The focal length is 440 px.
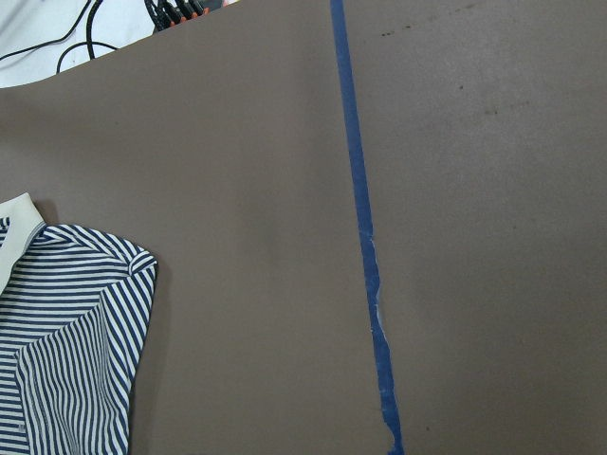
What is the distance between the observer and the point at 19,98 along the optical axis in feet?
1.49

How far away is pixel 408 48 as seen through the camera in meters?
0.31

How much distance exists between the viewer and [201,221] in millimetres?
348

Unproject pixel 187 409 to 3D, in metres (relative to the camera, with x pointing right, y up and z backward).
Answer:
(-0.086, -0.134, -0.320)

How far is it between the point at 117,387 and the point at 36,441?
99 mm

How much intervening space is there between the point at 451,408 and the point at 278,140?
0.22 m

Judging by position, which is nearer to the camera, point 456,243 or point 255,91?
point 456,243

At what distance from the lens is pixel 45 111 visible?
440 mm

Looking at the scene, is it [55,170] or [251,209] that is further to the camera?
[55,170]

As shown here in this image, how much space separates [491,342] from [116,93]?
0.38 metres

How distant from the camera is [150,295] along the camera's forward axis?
1.145 feet

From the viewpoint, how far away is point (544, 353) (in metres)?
0.25

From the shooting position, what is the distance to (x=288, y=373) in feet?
0.97

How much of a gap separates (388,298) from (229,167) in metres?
0.16

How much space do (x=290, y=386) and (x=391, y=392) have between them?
0.221ft

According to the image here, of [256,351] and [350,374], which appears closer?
[350,374]

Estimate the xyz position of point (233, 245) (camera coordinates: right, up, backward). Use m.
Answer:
(-0.054, -0.015, -0.333)

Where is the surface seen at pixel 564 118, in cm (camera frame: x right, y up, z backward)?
(15.8, 6.5, -26.6)

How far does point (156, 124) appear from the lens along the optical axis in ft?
1.26

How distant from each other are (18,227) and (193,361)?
22.1 cm

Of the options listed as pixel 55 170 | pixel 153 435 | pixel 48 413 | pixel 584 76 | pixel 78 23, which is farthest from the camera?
pixel 78 23

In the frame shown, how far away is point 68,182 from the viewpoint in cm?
41.0

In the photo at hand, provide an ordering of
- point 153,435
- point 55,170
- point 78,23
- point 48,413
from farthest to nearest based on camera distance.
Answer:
point 78,23
point 55,170
point 48,413
point 153,435
